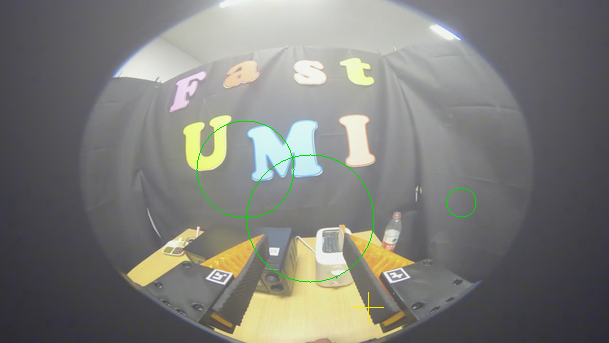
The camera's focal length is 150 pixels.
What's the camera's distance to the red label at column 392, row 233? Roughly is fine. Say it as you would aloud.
Nineteen inches
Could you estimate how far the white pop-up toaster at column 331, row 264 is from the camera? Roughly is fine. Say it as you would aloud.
Thirteen inches
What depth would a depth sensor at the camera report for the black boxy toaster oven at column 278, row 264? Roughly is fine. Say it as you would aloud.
Eleven inches
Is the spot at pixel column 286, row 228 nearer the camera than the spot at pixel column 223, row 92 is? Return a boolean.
True
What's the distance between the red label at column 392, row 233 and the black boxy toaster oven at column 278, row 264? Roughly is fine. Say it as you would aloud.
Seventeen inches
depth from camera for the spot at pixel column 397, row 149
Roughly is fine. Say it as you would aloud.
Thirty inches
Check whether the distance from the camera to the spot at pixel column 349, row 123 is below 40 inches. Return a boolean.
True
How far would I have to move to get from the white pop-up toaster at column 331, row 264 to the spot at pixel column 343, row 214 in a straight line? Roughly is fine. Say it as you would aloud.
Nineteen inches
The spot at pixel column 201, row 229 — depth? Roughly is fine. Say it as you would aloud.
Twenty-eight inches
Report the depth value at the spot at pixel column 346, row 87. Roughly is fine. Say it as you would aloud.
Twenty-nine inches
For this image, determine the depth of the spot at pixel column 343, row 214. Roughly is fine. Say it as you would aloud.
Thirty-one inches
